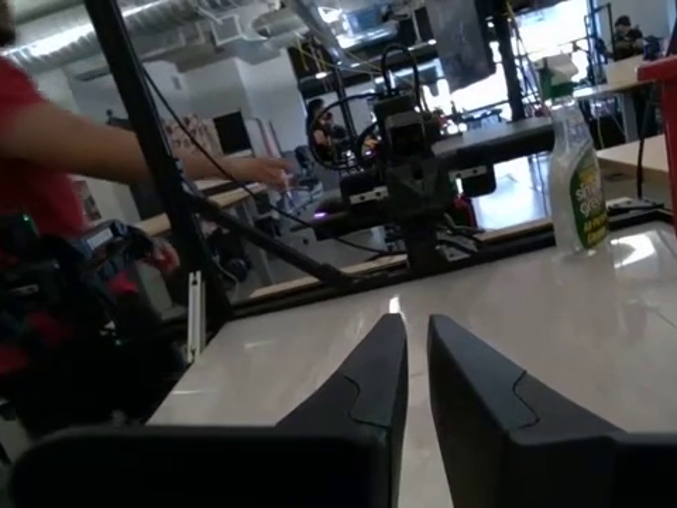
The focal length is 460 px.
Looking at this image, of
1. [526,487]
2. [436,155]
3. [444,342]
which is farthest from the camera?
[436,155]

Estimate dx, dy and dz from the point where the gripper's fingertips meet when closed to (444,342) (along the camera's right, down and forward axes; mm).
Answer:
(3, -2, -20)

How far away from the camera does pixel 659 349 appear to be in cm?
39.0

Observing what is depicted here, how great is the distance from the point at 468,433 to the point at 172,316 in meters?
0.828

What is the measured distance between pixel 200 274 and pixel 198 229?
0.075 meters

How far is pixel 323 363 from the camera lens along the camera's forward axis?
564 mm

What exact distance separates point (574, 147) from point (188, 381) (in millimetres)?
610

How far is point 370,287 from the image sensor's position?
2.522ft

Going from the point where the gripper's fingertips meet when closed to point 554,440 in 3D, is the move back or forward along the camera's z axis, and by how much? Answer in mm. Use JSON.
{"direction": "back", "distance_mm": 56}

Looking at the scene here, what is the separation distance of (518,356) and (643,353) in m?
0.111

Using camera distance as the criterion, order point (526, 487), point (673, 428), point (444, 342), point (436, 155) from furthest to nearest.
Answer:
point (436, 155) > point (673, 428) > point (444, 342) > point (526, 487)

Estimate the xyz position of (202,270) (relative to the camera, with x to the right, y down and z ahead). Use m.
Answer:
(-0.222, 0.027, 0.769)

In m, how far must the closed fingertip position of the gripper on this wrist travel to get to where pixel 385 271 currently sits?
0.679

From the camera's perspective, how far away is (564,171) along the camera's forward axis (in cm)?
60.7

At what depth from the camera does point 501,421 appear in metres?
0.062

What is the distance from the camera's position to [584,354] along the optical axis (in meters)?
0.418

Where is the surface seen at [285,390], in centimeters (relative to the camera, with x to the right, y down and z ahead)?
(-6.0, 15.6, 53.0)

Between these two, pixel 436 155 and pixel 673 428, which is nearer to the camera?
pixel 673 428

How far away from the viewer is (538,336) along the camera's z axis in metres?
0.472

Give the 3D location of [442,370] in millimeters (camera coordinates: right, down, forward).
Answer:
(20, 23, 89)

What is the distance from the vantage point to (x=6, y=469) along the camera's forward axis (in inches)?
85.52

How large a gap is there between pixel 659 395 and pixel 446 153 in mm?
344

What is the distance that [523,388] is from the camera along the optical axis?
0.067 meters

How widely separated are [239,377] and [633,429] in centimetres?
44.1

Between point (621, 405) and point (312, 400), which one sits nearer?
point (312, 400)

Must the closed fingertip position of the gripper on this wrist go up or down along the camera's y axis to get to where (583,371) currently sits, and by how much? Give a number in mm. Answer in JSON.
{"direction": "down", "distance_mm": 86}
